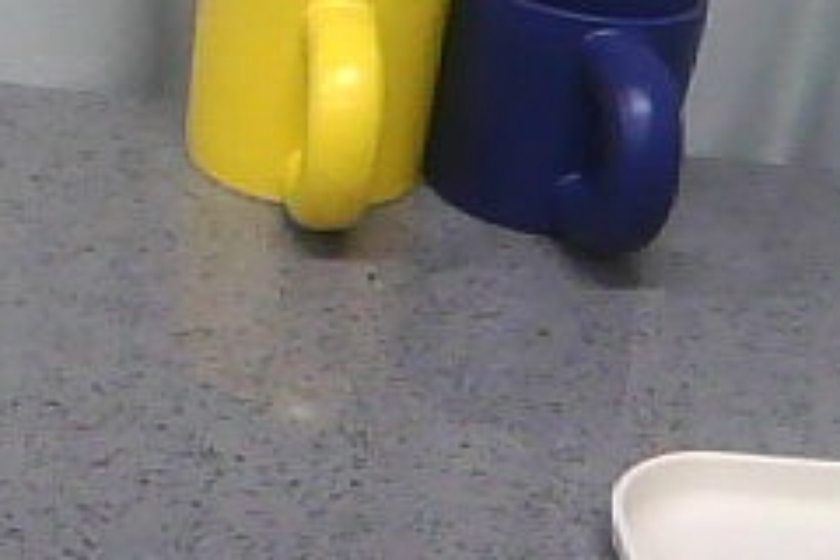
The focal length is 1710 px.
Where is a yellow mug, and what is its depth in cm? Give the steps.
Position in the image: (316, 1)
Endpoints: (192, 49), (430, 89)
Size in pixels = √((430 − 192)² + (89 − 49)²) = 241 px
Real size ≈ 8.4 cm
Depth = focal length × real size ÷ size in pixels = 1710 × 8.4 ÷ 241 = 59.6 cm
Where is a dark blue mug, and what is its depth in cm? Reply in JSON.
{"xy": [558, 138], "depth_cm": 58.3}
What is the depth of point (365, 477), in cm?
45.3
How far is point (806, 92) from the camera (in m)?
0.70
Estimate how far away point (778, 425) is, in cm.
50.7
